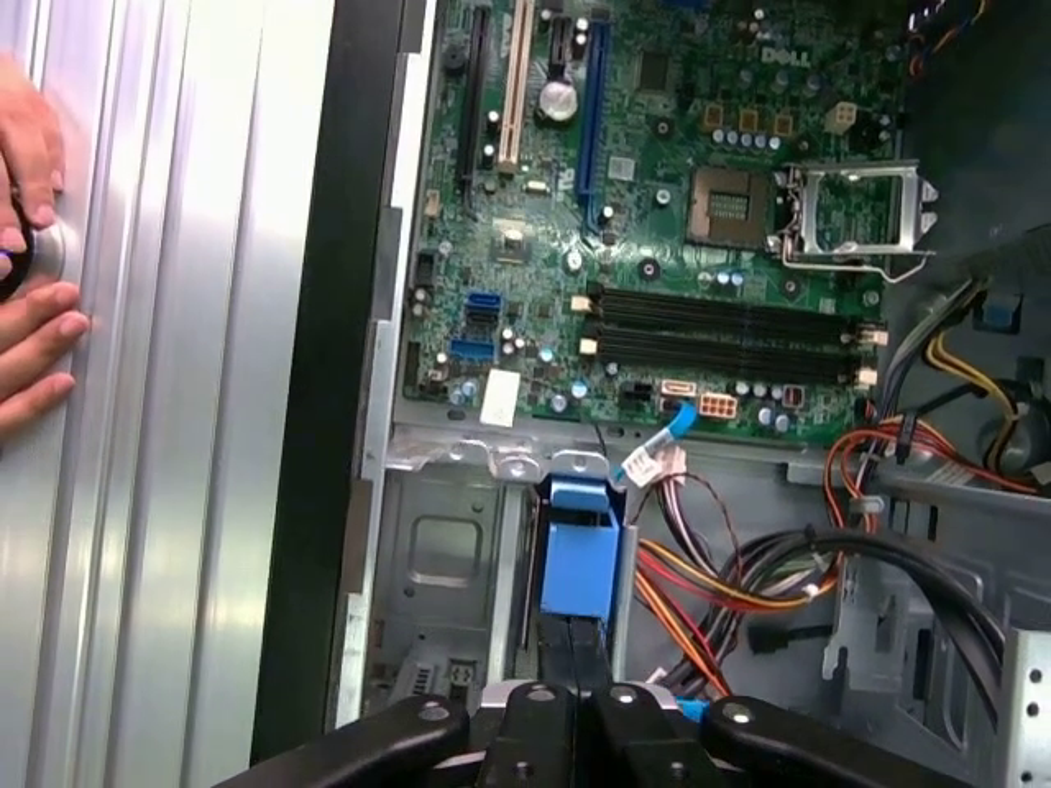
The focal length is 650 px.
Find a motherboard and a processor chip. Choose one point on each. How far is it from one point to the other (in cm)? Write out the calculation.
Motherboard: at (618, 143), depth ≈ 33.6 cm
Processor chip: at (731, 197), depth ≈ 33.7 cm
Gap in the image plane ≈ 6.5 cm
Depth gap = 33.7 - 33.6 = 0.1 cm
Distance = sqrt(gap in the image plane^2 + depth gap^2) = sqrt(6.5^2 + 0.1^2) = 6.5 cm
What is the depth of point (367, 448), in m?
0.180
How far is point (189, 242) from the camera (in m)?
0.346
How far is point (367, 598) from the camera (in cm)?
18.1
